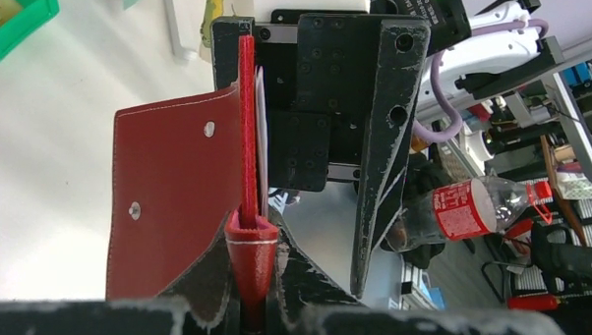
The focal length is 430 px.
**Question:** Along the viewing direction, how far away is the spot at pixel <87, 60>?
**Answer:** Approximately 524 mm.

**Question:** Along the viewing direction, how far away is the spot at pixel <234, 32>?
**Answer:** Approximately 200 mm.

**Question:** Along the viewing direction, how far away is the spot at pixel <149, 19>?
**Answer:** Approximately 633 mm.

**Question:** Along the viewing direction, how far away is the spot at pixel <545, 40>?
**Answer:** Approximately 449 mm.

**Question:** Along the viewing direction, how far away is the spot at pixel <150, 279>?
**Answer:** Approximately 180 mm.

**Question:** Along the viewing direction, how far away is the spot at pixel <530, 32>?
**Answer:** Approximately 441 mm.

